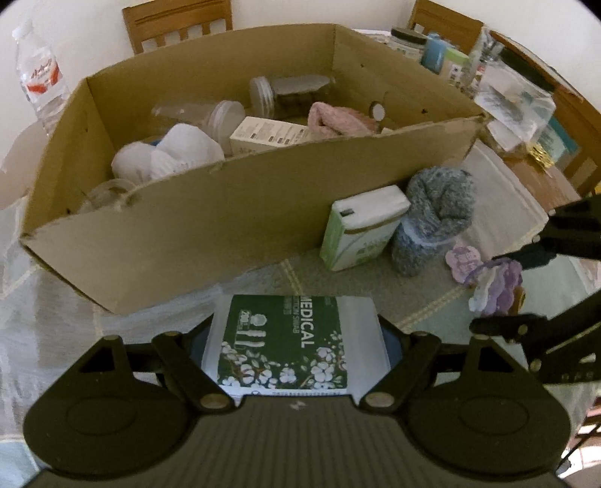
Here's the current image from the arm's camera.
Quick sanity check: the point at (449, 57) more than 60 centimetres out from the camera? Nope.
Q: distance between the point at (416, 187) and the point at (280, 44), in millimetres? 225 millimetres.
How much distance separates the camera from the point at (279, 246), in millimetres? 172 millimetres.
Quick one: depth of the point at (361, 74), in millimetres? 252 millimetres.
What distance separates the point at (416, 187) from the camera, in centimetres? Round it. 15 centimetres.
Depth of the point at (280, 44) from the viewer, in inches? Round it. 10 inches.
